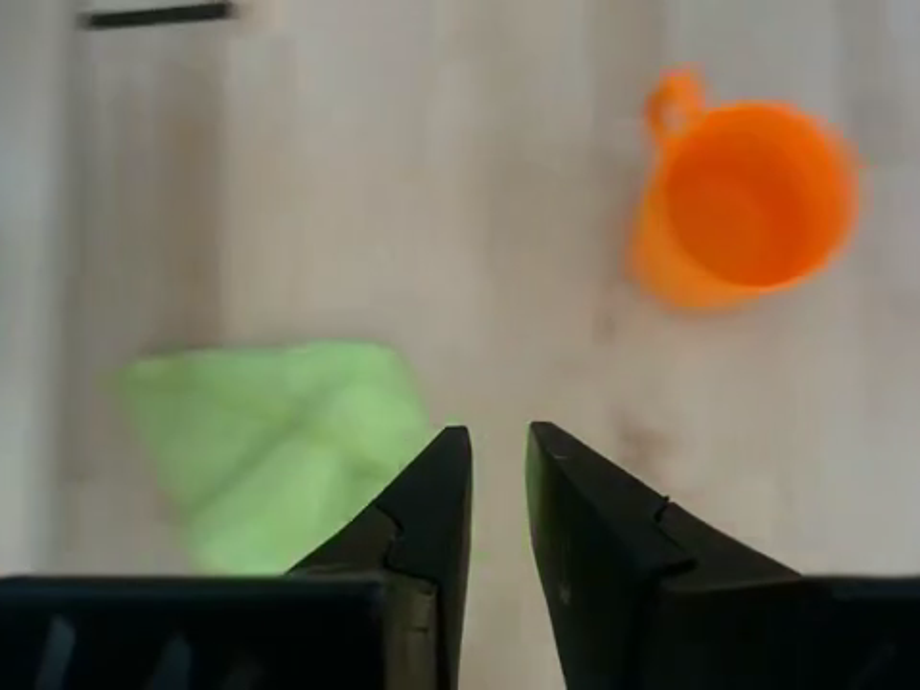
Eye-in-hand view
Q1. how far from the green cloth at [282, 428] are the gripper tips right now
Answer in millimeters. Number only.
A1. 287

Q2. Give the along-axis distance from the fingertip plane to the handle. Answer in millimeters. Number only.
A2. 237

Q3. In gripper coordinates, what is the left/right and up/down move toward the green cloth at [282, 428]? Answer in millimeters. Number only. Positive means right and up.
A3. [-104, -117]

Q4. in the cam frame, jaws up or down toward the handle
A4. up

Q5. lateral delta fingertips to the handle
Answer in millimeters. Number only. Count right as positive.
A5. 109

